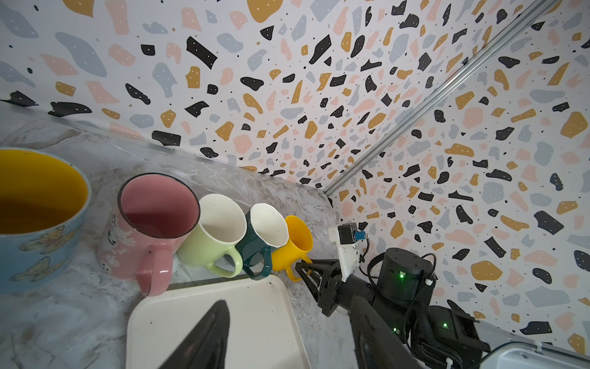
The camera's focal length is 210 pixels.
**Question:** After rotating the image a quarter turn to the left, would the pink mug at (x=156, y=212) sit below or above the yellow mug at (x=293, y=251)?
**Answer:** Below

**Question:** When the wrist drifts left in the image from above the yellow mug at (x=293, y=251), is it going away from or toward the pink mug at (x=156, y=212)?
**Answer:** Toward

